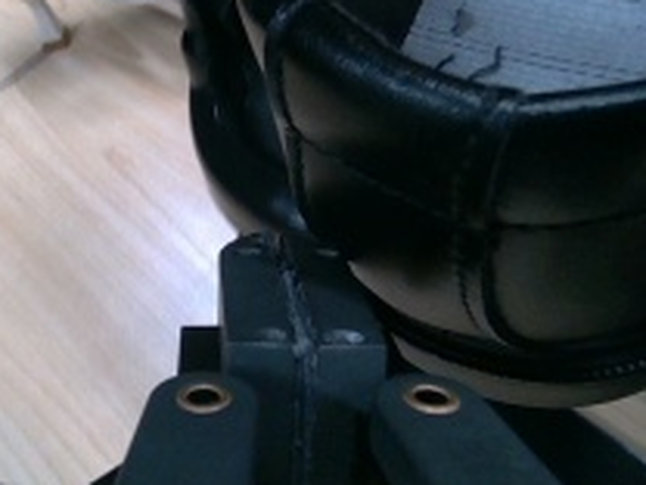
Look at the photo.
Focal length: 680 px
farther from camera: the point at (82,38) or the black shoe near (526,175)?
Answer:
The point at (82,38) sits farther back.
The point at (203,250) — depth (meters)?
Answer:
0.293 meters.
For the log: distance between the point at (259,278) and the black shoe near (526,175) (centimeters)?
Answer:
4.4 centimeters
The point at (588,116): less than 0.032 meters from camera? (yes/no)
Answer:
No
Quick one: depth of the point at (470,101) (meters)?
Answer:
About 0.067 meters.
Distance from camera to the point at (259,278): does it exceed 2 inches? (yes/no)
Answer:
Yes
